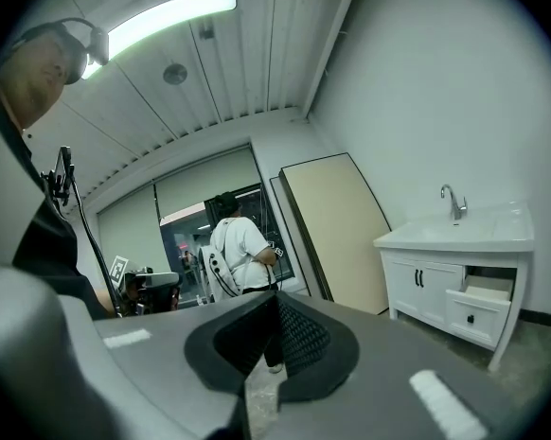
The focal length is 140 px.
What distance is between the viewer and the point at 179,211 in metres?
2.053

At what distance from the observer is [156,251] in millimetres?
1963

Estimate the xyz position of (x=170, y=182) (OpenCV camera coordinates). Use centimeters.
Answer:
(-177.5, -64.3, 209.0)

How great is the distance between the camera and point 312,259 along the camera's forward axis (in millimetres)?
1577

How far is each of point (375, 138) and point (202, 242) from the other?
2593 millimetres

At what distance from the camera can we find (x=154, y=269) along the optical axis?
193.4 centimetres

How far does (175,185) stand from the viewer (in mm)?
2090

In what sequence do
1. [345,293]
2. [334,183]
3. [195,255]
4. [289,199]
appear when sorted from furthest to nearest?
[195,255] → [289,199] → [334,183] → [345,293]

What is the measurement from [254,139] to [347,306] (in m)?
2.438

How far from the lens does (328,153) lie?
2.025m

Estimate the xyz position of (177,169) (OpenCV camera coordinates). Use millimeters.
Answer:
(-1664, -852, 2100)

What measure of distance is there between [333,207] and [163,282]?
1.486 metres

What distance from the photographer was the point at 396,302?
0.899 metres

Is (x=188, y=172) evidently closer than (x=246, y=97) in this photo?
No

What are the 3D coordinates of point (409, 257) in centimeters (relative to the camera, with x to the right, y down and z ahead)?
(90.3, 25.6, 73.7)

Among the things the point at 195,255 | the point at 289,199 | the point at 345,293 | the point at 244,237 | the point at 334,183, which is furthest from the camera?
the point at 195,255

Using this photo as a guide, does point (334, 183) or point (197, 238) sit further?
point (197, 238)

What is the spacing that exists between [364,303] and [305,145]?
222.0cm

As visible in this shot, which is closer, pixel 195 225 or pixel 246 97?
pixel 246 97

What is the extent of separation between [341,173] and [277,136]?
115.9cm

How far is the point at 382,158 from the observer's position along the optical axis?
1187 millimetres

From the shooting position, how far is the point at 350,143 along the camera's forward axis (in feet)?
5.086

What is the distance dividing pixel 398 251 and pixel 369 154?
108.9 centimetres
